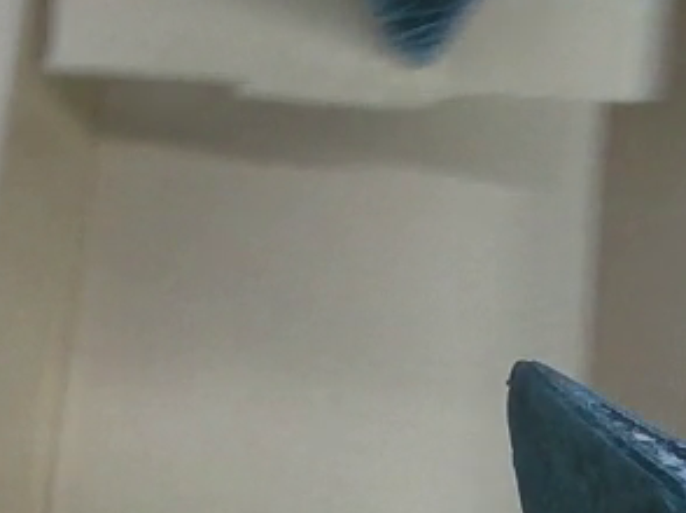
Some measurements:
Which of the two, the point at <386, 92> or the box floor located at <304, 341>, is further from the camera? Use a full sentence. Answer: When the point at <386, 92> and the box floor located at <304, 341> are compared by camera distance, the farther is the box floor located at <304, 341>.
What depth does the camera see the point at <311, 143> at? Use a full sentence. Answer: The camera is separated from the point at <311, 143> by 32.4 centimeters.
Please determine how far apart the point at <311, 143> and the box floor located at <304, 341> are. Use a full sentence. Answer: A string stretched from the point at <311, 143> to the box floor located at <304, 341> would measure 7.0 centimeters.
